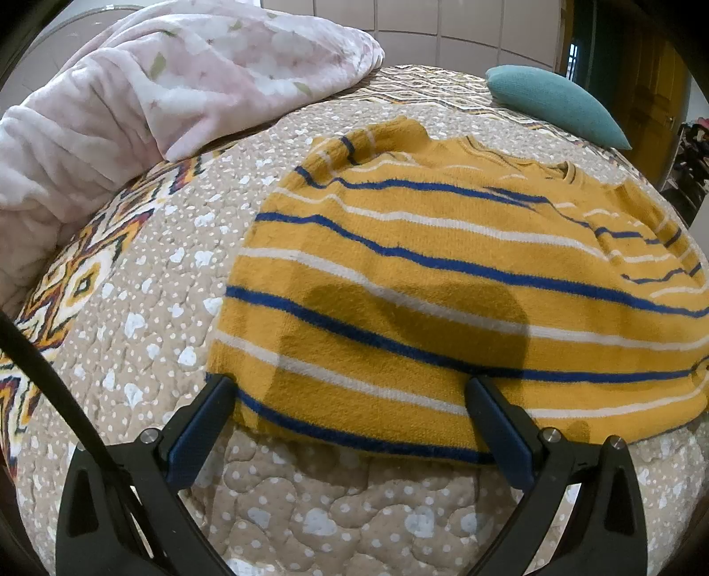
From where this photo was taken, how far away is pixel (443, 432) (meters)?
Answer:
Around 0.085 m.
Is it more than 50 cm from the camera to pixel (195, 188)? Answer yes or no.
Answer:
No
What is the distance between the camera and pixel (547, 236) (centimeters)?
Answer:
It's roughly 9.9 cm from the lens.
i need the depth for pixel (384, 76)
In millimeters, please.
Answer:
682 mm, roughly.
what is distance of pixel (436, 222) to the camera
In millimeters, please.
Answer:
I'd say 118 mm.
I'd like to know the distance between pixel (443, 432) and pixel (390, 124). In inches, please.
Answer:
8.2 in or so.
